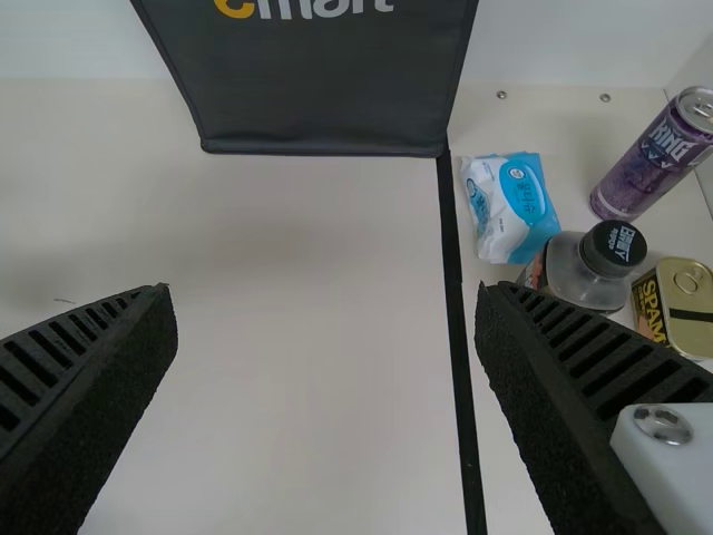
How far does the camera sit from the point at (283, 430)? In mm, please. Roughly is fine. Say it as you would aloud.
four hundred three millimetres

the depth at the point at (90, 78)? In mm, please. Roughly is fine. Say it as you would aloud.
five hundred eighty-four millimetres

depth of the point at (408, 372)
In mm, please. Roughly is fine. Say it as you would aloud.
four hundred twenty-nine millimetres

depth from camera for the point at (78, 90)
In mm, please. Roughly is fine. Say it as you would aloud.
five hundred seventy-four millimetres

